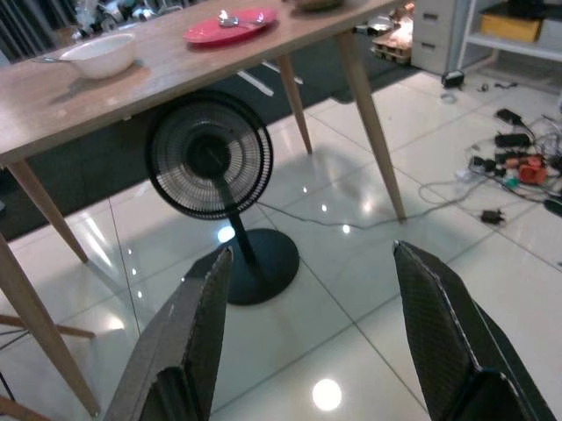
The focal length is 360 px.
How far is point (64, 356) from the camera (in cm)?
79.0
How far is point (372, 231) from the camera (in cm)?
117.2
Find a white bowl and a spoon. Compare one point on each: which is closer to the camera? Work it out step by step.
White bowl: pixel (102, 57), depth ≈ 64.7 cm
Spoon: pixel (226, 21), depth ≈ 76.0 cm
Compare the depths: 64.7 < 76.0
Closer to the camera: white bowl
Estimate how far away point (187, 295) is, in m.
0.081
